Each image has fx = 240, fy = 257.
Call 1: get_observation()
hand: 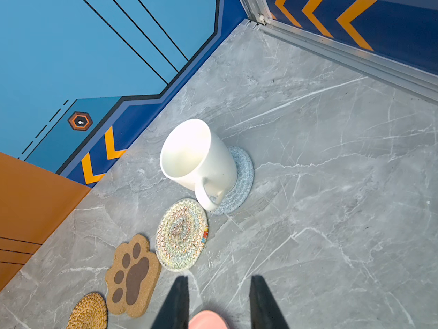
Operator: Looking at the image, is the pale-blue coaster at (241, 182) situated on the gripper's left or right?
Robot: right
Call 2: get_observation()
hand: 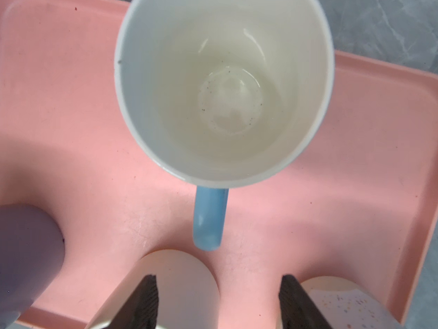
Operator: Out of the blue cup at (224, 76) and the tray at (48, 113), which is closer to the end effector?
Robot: blue cup
